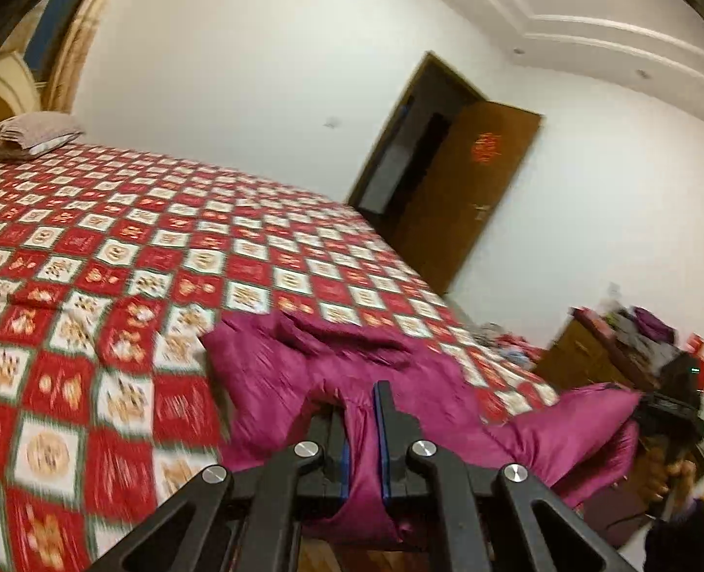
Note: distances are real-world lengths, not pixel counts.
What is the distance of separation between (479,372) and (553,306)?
5.469 feet

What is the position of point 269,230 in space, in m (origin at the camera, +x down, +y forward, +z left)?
(-0.158, 0.820, 0.233)

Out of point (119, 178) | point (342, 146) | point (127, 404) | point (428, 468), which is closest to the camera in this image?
point (428, 468)

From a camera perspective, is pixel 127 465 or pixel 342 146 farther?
pixel 342 146

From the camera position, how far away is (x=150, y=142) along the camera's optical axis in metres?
1.652

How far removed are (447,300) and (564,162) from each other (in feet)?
5.464

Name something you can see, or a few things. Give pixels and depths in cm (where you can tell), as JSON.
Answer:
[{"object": "bed", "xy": [114, 249], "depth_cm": 44.4}, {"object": "pillow", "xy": [31, 134]}, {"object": "brown door", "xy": [470, 190], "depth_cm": 253.4}, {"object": "cluttered wooden cabinet", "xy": [611, 349], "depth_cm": 99.8}, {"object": "large magenta padded garment", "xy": [309, 361]}]

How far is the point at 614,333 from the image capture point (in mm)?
1041

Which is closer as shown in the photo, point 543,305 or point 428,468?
point 428,468

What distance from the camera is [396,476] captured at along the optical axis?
3.01 inches

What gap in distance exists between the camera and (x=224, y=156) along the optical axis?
6.559 ft

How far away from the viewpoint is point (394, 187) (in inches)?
180.11

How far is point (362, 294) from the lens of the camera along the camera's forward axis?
0.731 meters

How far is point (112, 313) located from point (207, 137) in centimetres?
204.7

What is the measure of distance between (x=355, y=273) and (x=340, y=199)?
6.536ft

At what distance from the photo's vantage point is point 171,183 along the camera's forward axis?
83.4cm

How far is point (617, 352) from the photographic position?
3.211 feet

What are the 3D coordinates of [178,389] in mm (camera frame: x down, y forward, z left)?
(117, 294, 205)
